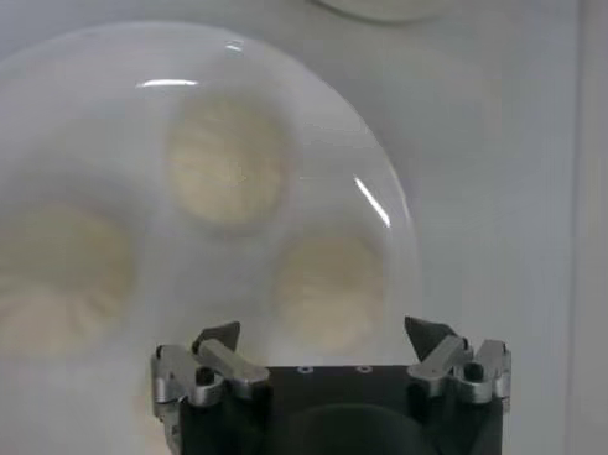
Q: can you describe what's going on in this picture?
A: a black and metal gripper is at the bottom of the view, above a pale surface. in front of it are several round, cream-colored things that look like steamed buns, seen on or under something round, clear and shiny. the image is fairly blurry, and the edge of another pale round object shows at the top.
Q: How far does the camera sit from the baozi at (328, 291)? Tell me briefly.
A: Somewhere near 11.7 inches.
Q: Depth of the surface at (578, 263) minus depth of the surface at (211, 199)? Answer in a sentence.
A: The surface at (578, 263) sits 5.6 inches further back.
Q: What is the depth value of the surface at (15, 392)? Answer in a sentence.
A: Its depth is about 8.6 inches.
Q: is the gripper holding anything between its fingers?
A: no, it looks empty
Q: how far behind the surface at (306, 135), depth-wise, is the surface at (489, 221)? Answer in a sentence.
A: The surface at (489, 221) is farther by 3.2 inches.
